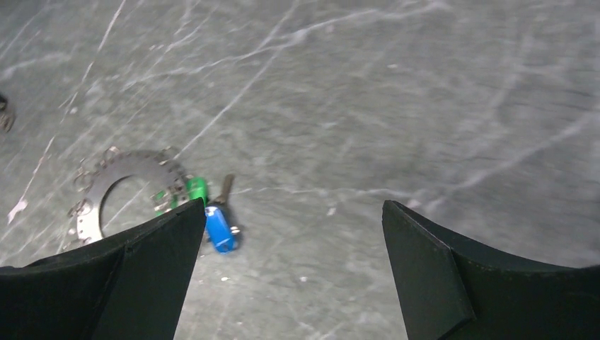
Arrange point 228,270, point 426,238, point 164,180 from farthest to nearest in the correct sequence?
point 164,180 → point 228,270 → point 426,238

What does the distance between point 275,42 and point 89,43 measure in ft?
0.787

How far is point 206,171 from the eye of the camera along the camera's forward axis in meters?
0.321

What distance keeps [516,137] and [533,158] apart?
0.023 meters

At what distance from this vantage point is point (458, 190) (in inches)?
10.76

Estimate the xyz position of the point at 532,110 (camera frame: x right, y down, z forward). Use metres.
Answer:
(0.203, -0.052, 0.272)

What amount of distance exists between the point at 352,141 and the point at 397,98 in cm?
6.0

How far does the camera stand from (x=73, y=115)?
363 millimetres

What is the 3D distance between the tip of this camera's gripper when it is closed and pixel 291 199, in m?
0.151

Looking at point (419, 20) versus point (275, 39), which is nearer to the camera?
point (419, 20)

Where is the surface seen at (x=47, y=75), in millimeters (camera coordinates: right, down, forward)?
(-323, -116, 380)

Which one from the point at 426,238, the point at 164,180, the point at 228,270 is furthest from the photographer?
the point at 164,180

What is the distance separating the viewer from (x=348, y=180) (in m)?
0.292

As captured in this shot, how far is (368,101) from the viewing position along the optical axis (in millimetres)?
300

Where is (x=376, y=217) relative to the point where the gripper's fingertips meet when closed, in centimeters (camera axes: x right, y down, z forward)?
(7.1, 2.7, 13.3)

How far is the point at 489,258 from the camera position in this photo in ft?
0.247

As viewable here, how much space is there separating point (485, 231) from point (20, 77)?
561 mm

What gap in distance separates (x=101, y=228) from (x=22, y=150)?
0.501 feet

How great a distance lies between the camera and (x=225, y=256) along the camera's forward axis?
303 millimetres

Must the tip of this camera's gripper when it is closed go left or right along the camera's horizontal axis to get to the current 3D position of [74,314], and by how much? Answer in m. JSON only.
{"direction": "left", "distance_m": 0.044}

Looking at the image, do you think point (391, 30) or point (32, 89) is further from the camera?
point (32, 89)

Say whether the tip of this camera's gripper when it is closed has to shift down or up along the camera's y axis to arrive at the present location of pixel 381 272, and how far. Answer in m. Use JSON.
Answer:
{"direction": "down", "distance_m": 0.074}

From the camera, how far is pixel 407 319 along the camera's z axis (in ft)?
0.378

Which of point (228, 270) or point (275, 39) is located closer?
point (228, 270)

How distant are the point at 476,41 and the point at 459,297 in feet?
0.954

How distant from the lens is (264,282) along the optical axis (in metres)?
0.293

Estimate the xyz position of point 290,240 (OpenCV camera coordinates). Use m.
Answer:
(-0.014, 0.069, 0.294)
